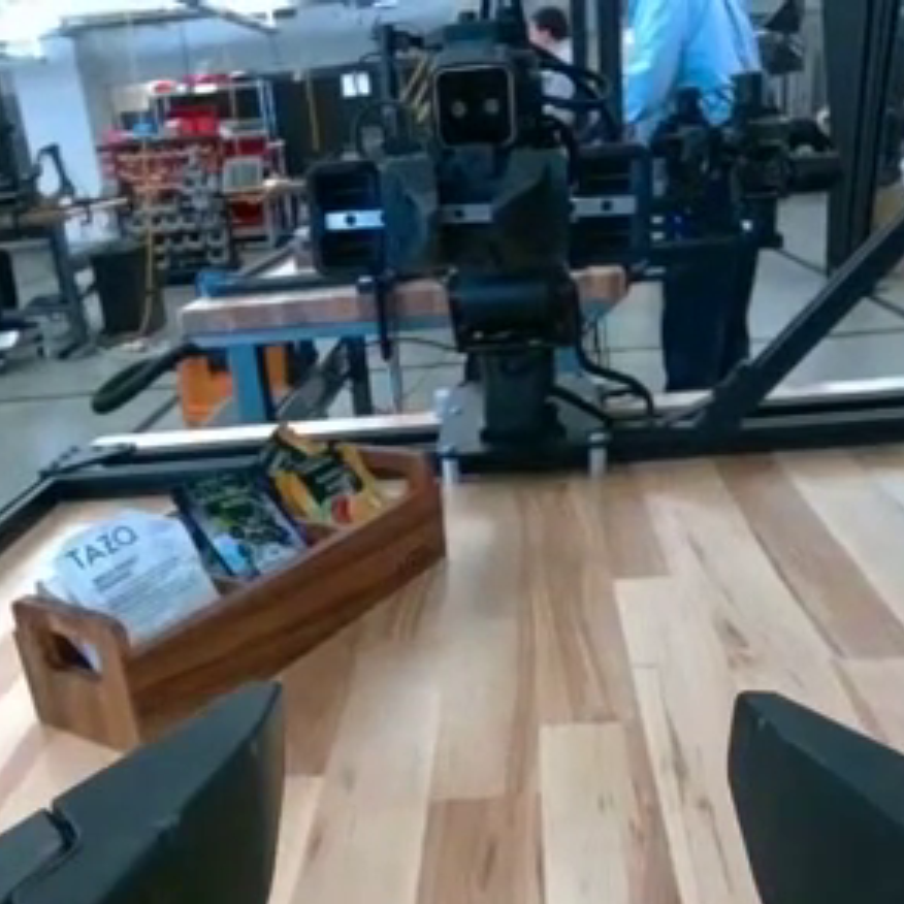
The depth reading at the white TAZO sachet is 0.458 m.
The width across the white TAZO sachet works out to 0.061 m.
